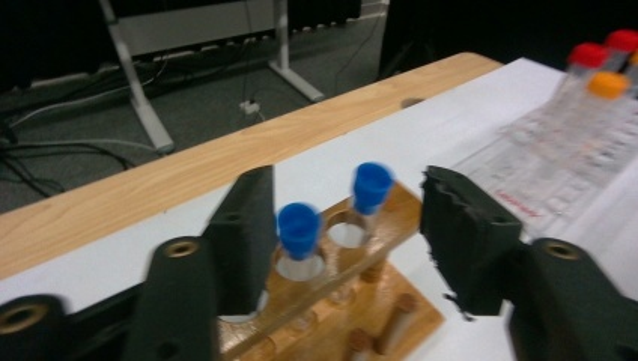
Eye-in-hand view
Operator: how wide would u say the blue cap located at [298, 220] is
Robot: 1.4 cm
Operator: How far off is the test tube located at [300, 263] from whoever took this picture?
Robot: 12.9 cm
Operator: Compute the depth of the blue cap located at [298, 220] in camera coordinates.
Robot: 11.7 cm
